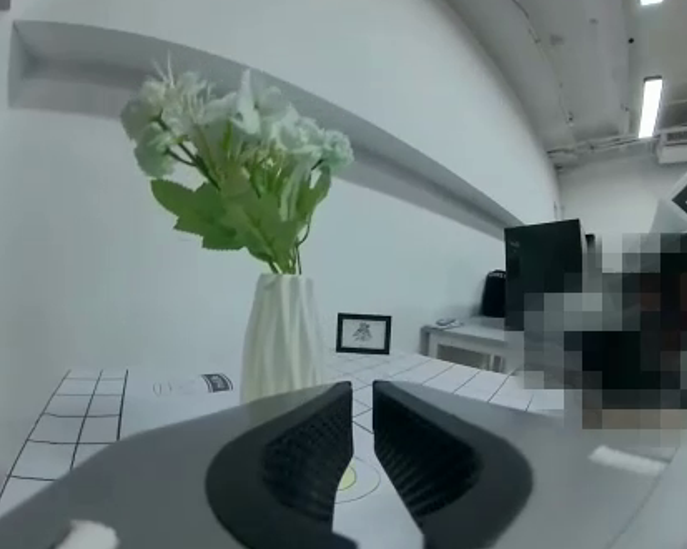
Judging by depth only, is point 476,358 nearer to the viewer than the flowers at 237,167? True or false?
False.
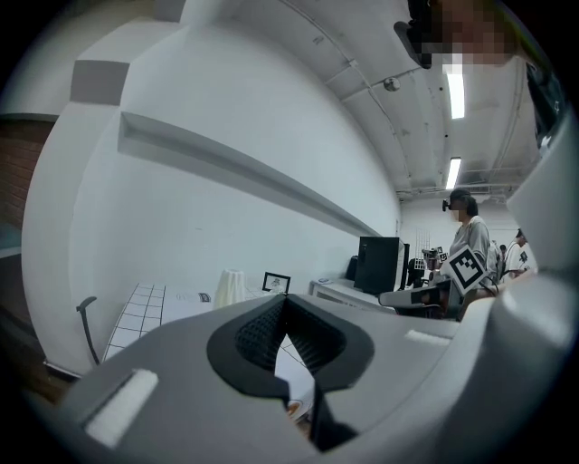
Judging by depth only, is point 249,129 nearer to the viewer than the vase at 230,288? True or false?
False.
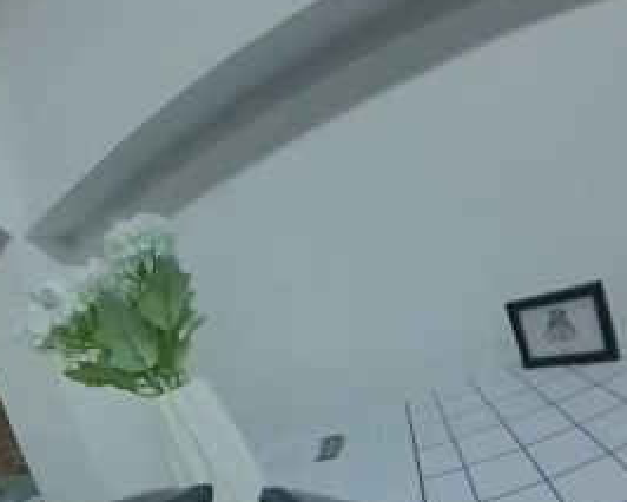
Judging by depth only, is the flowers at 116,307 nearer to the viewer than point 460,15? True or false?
True.
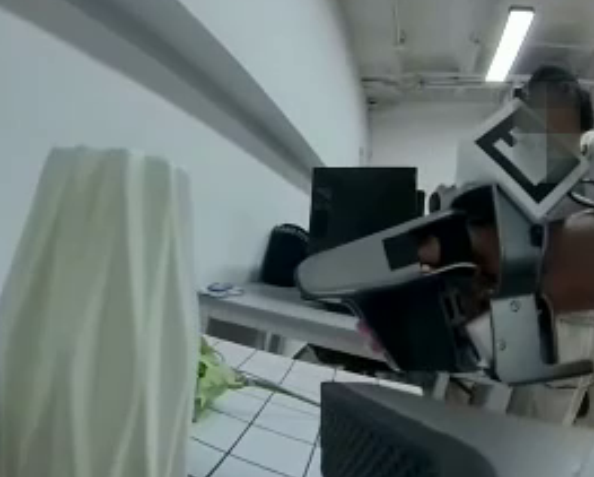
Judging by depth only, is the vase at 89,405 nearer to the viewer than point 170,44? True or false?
True.
